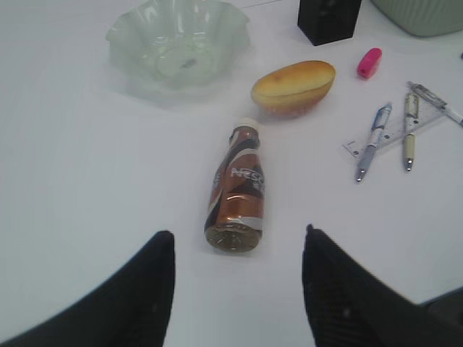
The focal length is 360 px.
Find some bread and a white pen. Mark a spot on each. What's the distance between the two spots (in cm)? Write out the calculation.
Bread: at (293, 88), depth ≈ 44.8 cm
White pen: at (418, 90), depth ≈ 50.6 cm
Gap across the image ≈ 18.6 cm
Depth gap = 50.6 - 44.8 = 5.8 cm
Distance = √(gap across the image² + depth gap²) = √(18.6² + 5.8²) = 19.5 cm
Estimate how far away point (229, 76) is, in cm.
54.8
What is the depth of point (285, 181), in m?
0.423
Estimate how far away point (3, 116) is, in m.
0.510
